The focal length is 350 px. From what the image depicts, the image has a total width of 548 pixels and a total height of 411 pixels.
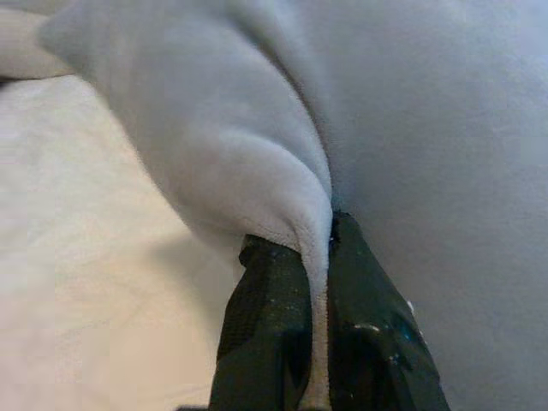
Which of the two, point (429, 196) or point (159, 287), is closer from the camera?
point (429, 196)

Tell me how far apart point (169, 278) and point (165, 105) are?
29.9 centimetres

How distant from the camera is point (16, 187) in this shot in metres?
0.54

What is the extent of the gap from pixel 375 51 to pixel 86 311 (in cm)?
36.5

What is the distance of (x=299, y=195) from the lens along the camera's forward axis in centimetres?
7.2

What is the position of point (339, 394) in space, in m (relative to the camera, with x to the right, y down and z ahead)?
(0.011, 0.034, 0.063)

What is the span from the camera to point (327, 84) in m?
0.09

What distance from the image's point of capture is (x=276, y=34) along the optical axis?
0.09 m

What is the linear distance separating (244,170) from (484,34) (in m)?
0.07

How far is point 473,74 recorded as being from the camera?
9.0cm

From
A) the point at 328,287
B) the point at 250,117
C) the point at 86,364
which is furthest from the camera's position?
the point at 86,364

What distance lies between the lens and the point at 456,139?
9.1cm

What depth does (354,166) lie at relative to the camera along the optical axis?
9.3cm

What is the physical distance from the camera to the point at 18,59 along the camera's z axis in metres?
0.85

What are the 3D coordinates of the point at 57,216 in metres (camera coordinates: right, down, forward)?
(-0.299, 0.012, 0.474)

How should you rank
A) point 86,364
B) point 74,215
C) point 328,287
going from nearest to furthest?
point 328,287
point 86,364
point 74,215

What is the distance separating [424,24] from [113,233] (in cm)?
43.0

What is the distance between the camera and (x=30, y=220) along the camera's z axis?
470mm

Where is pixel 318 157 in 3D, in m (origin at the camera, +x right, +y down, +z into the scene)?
(0.010, -0.012, 0.085)

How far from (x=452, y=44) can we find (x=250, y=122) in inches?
2.23

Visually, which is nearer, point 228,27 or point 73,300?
point 228,27

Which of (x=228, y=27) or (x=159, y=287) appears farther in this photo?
(x=159, y=287)
